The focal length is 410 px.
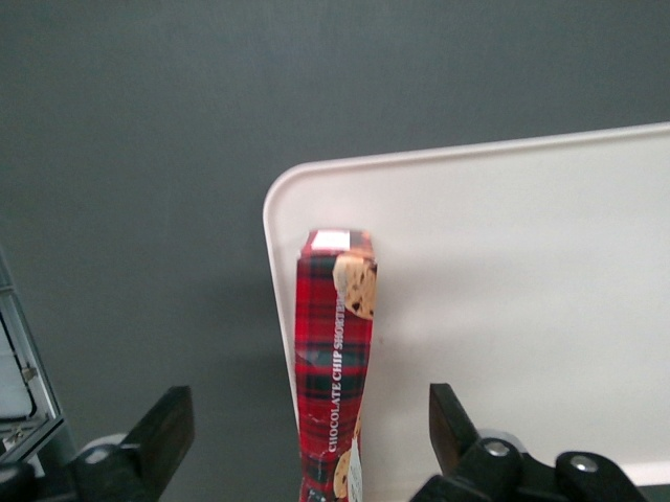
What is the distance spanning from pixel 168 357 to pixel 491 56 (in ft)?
0.98

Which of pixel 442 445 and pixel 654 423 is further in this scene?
pixel 654 423

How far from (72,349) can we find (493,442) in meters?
0.31

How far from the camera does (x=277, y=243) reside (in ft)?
0.89

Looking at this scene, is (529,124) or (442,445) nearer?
(442,445)

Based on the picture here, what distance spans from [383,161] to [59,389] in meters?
0.29

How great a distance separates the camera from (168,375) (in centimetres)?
30.2

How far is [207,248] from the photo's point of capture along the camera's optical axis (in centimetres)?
27.6

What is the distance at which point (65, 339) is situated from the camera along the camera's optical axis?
0.976 feet

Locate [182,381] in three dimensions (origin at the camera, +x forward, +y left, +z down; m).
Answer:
(0.303, 0.116, 0.093)

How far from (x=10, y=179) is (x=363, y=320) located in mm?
256

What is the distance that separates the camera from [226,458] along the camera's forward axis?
319 millimetres

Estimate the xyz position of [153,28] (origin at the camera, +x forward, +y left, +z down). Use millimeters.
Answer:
(242, 111, -137)

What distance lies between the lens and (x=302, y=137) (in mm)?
256

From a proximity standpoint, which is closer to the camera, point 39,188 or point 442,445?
point 442,445

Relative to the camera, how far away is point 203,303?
0.939 ft

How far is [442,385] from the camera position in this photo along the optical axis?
0.14m
